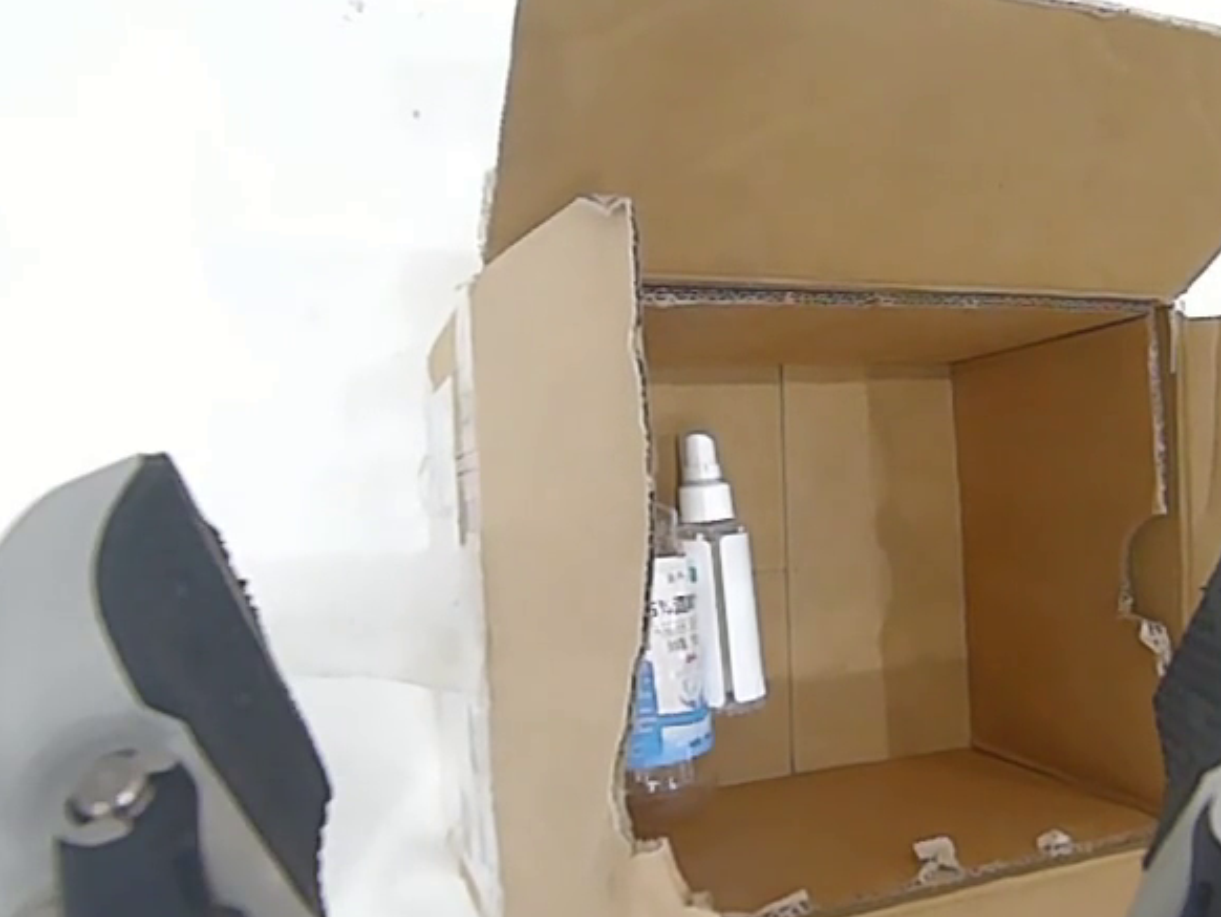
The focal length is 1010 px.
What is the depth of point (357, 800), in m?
0.461
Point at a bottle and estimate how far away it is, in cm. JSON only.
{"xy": [708, 517], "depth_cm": 49.6}
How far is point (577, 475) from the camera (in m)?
0.241
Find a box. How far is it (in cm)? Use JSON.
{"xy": [884, 231], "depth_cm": 35.9}
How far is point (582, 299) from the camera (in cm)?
23.6
